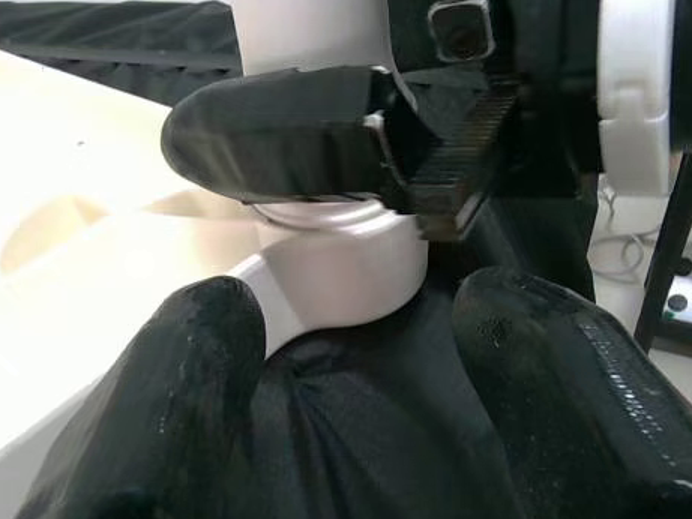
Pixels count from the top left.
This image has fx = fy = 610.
<question>How far apart, point to point, are pixel x=542, y=396 and pixel x=679, y=14 in cm? Round it. Leave out the unit.</question>
<answer>6</answer>
<question>29 cm: is pixel x=302, y=54 farther than that from the camera? Answer yes or no.</question>
<answer>no</answer>
<question>What's the length of the vector from pixel x=302, y=54 to pixel x=355, y=324 in cm? Round it. Leave out the unit.</question>
<answer>7</answer>
<question>what depth is pixel x=394, y=500 at
Answer in cm. Round it. Leave out the unit.</question>
<answer>13</answer>
